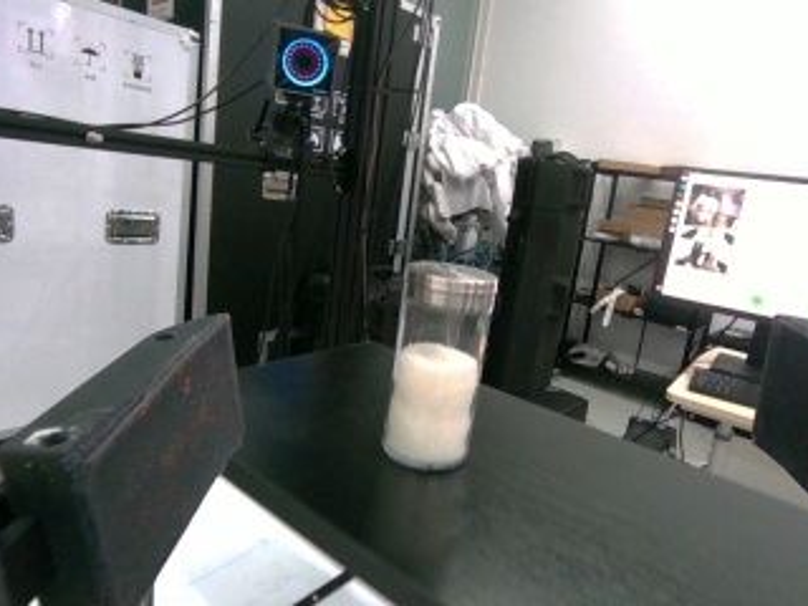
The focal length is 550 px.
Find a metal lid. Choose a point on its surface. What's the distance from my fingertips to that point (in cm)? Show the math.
Where the fingertips would meet: pixel (487, 333), depth ≈ 11.2 cm
Metal lid: pixel (450, 286), depth ≈ 26.0 cm
Ahead = object depth - fingertip depth = 26.0 - 11.2 = 14.8 cm
Right of the fingertips ≈ -0.6 cm
Down from the fingertips ≈ -1.3 cm
Total distance = sqrt(ahead^2 + right^2 + down^2) = sqrt(14.8^2 + (-0.6)^2 + (-1.3)^2) = 14.9 cm
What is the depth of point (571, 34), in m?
3.181
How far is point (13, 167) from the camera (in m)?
1.466
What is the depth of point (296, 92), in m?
1.138
